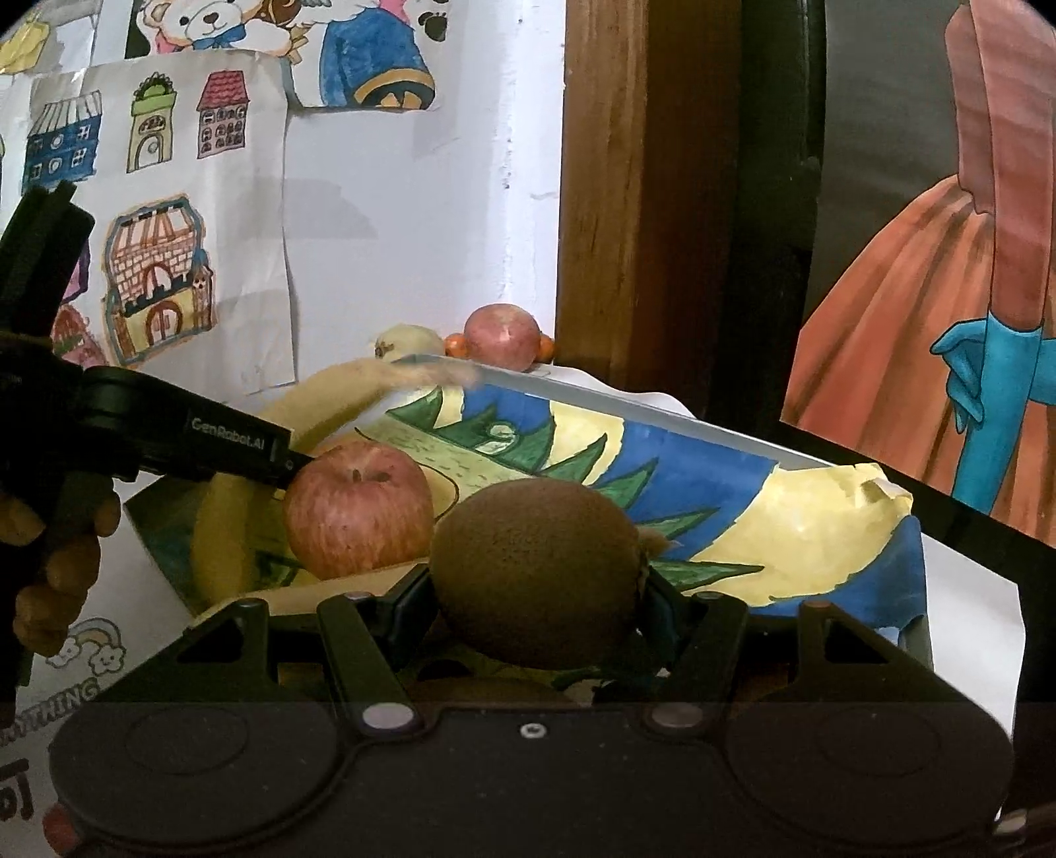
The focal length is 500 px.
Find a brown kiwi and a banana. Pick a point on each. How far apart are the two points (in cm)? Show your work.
Brown kiwi: pixel (534, 567), depth ≈ 10.9 cm
Banana: pixel (224, 521), depth ≈ 17.6 cm
Difference in the image plane ≈ 13.0 cm
Depth difference = 17.6 − 10.9 = 6.7 cm
Distance = √(difference in the image plane² + depth difference²) = √(13.0² + 6.7²) = 14.6 cm
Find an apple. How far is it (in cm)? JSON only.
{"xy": [356, 511], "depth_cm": 17.9}
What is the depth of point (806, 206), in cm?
42.4
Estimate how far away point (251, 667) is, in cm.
6.0
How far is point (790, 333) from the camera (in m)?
0.50
